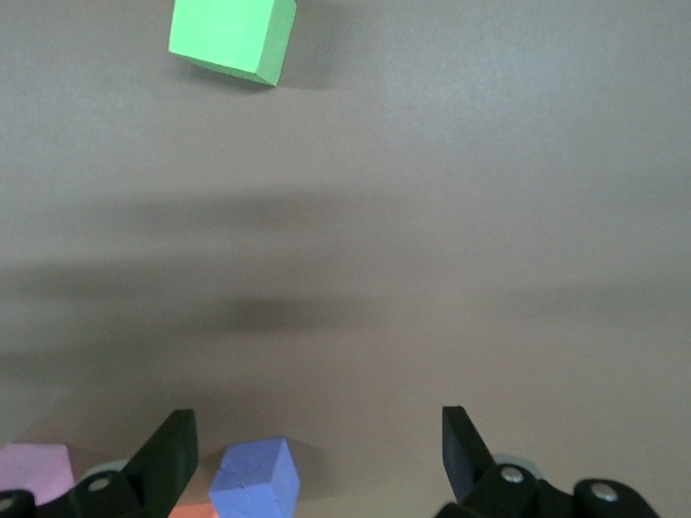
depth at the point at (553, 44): 11.9 in
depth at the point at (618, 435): 15.3 in
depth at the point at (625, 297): 13.8 in
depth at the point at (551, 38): 11.9 in
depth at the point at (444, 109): 12.6 in
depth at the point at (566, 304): 14.0 in
